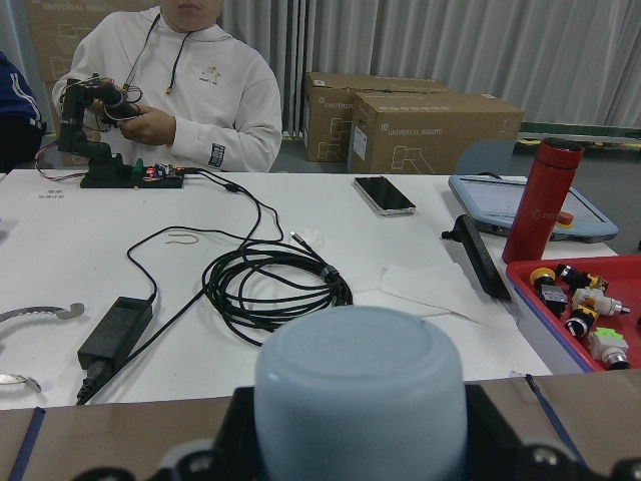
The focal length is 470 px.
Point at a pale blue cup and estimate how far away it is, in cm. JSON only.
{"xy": [359, 393], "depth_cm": 10.6}
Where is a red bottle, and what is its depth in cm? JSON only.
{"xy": [555, 164], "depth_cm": 70.8}
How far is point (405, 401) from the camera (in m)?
0.107
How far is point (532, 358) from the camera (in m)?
0.631
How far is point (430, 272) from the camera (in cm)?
77.9
